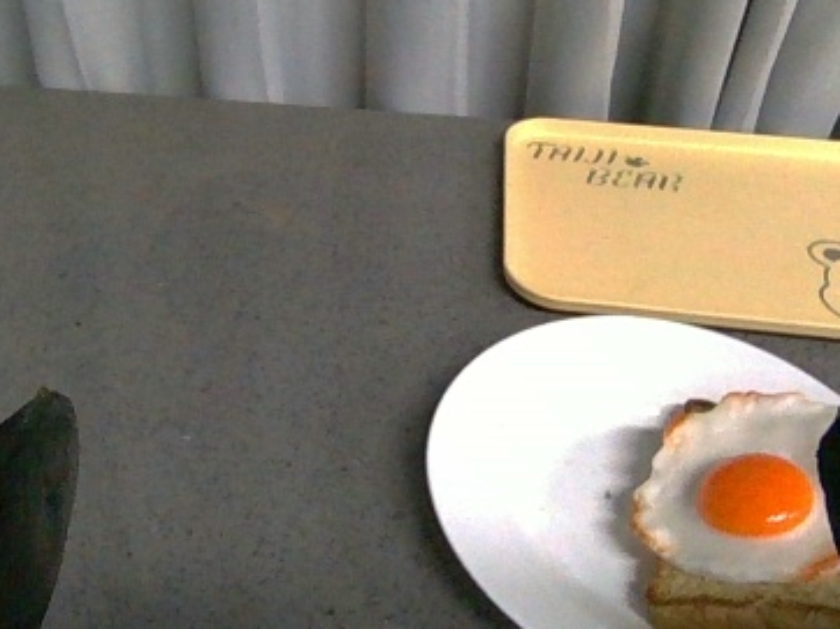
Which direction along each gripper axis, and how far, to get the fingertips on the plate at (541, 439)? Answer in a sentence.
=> Go 7 centimeters to the right, 22 centimeters down and 24 centimeters forward.
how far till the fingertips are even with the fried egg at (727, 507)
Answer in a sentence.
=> The remaining forward travel before the fingers are even with the fried egg at (727, 507) is 18 centimeters.
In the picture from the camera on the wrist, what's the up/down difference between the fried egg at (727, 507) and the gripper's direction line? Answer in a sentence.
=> In the tool frame, the fried egg at (727, 507)'s up/down displacement from the approach line is 20 centimeters down.
